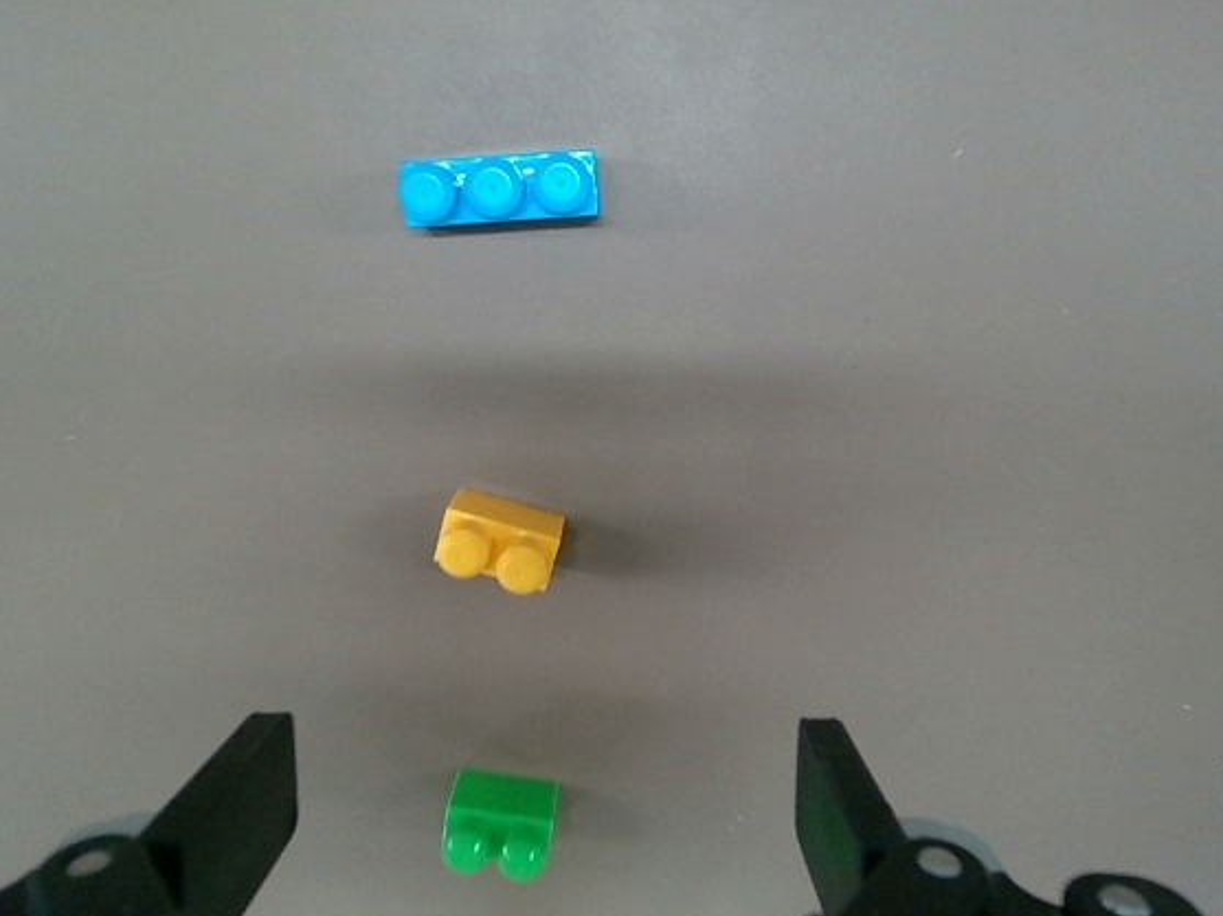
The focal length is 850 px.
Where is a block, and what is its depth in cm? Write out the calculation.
Pixel: (536, 185)
Opposite edges: (401, 198), (598, 183)
Apparent span = sqrt((598 - 401)^2 + (198 - 183)^2) = 198 px
True span ≈ 9.2 cm
Depth = focal length * true span / apparent span = 850 * 9.2 / 198 = 39.5 cm
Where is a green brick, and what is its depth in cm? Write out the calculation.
Pixel: (501, 816)
Opposite edges: (447, 817), (551, 834)
Apparent span = sqrt((551 - 447)^2 + (834 - 817)^2) = 105 px
True span ≈ 6.1 cm
Depth = focal length * true span / apparent span = 850 * 6.1 / 105 = 49.4 cm
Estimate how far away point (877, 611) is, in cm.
49.7
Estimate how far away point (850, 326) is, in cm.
45.9
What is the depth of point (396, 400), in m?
0.468
